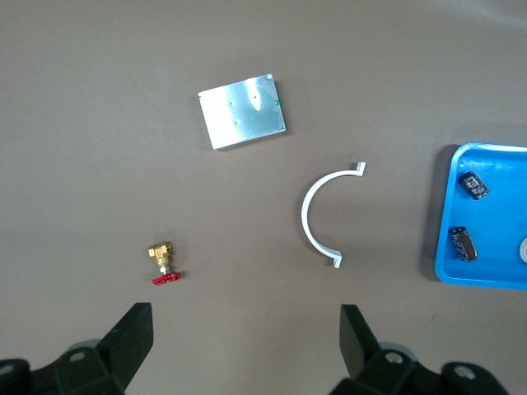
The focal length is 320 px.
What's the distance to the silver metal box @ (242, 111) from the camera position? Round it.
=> 0.54m.
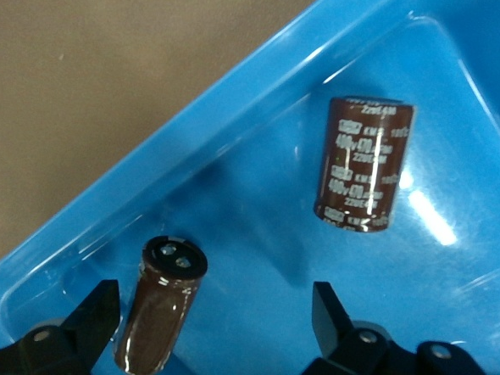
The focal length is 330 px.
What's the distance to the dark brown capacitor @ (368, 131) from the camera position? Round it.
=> 0.11m.
